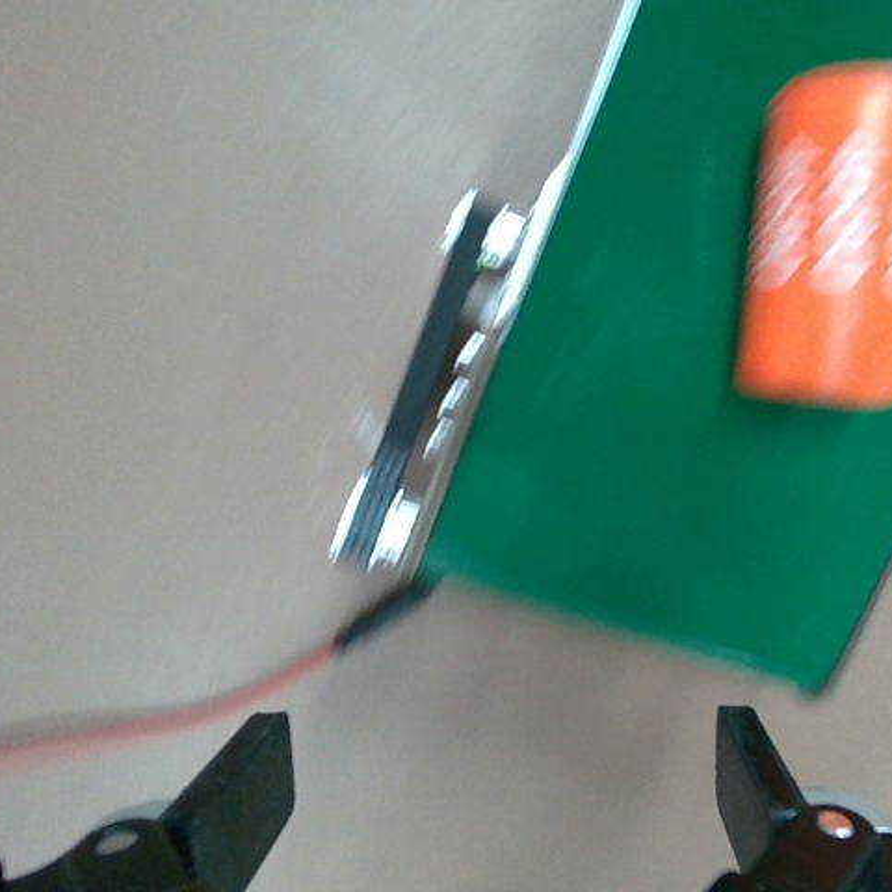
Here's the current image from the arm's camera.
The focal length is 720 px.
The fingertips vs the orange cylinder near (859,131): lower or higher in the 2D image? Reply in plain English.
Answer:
The fingertips are lower in the 2D image.
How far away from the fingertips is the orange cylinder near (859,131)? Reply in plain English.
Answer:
17.2 cm.
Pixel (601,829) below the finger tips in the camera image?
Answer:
Yes.
